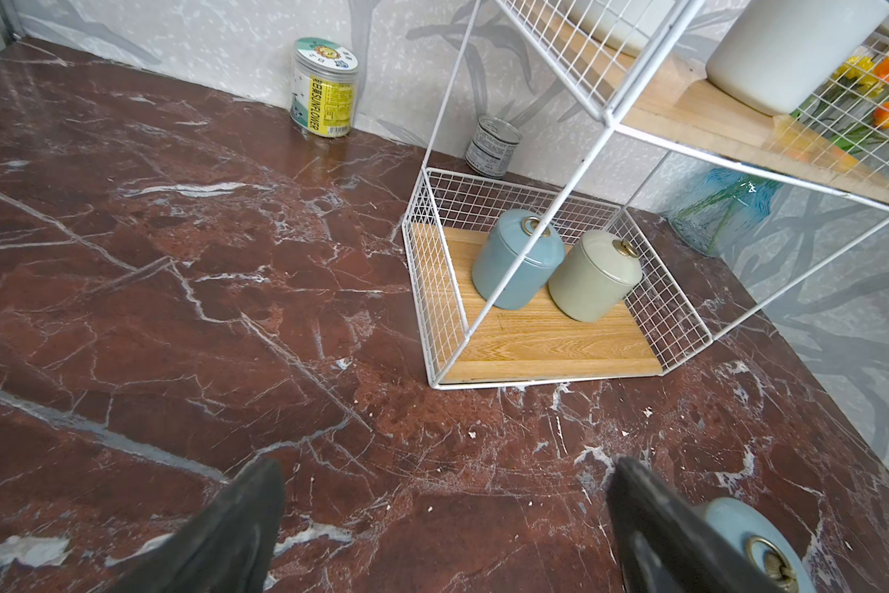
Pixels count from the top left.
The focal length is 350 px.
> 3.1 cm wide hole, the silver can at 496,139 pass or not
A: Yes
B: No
B
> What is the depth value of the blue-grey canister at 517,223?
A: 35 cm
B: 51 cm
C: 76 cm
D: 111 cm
A
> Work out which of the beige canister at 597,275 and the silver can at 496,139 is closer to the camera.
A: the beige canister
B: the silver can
A
